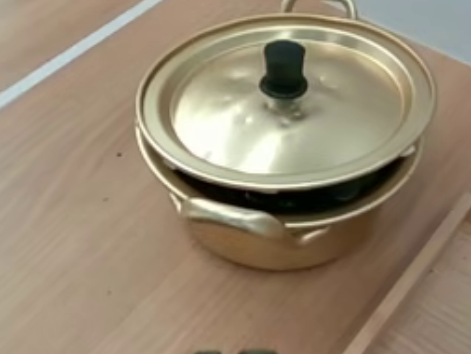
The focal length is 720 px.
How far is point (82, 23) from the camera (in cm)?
58.5
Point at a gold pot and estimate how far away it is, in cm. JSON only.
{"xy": [283, 123], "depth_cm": 40.1}
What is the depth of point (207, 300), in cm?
41.4
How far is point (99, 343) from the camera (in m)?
0.391
